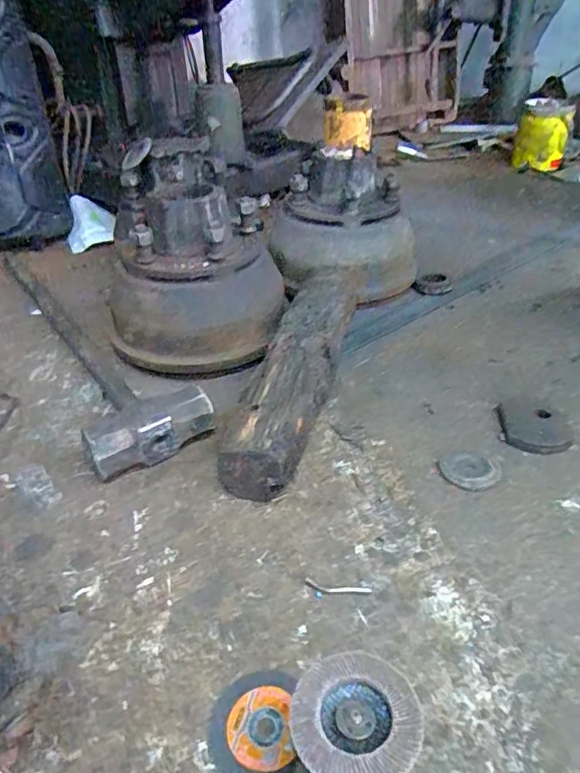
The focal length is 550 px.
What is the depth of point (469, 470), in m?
0.726
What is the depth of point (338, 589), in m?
0.591
